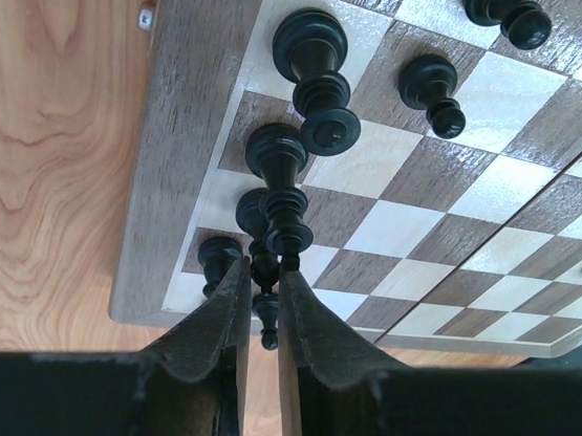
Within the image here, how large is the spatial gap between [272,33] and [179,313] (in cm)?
14.4

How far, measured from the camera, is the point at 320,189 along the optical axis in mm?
159

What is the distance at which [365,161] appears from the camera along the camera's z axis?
151 millimetres

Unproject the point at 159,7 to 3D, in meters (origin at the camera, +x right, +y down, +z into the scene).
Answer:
(-0.032, -0.051, 0.107)

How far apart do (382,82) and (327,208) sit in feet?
0.175

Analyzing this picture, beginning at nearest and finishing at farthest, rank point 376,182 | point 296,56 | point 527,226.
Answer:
point 296,56 → point 376,182 → point 527,226

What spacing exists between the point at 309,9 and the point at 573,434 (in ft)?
0.334

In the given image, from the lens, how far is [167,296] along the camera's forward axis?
20.1 cm

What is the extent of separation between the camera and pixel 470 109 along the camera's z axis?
13.9 cm

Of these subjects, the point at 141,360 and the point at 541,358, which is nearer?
the point at 141,360

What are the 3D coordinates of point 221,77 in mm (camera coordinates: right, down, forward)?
(-19, -38, 121)

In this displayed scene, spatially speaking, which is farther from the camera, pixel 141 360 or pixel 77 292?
pixel 77 292

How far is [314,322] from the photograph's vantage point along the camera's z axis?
9.2cm

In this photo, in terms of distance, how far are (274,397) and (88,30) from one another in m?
0.335

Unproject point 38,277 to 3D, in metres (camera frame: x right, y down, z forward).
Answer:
(-0.126, 0.030, 0.220)

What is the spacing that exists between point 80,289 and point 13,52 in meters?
0.136

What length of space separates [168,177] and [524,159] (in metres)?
0.121

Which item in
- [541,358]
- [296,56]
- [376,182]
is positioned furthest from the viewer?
[541,358]

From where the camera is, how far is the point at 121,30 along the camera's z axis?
13.3cm

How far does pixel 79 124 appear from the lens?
0.156 meters

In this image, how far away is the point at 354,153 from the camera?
14.7 cm

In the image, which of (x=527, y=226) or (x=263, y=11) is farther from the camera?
(x=527, y=226)

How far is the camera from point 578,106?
0.143 m
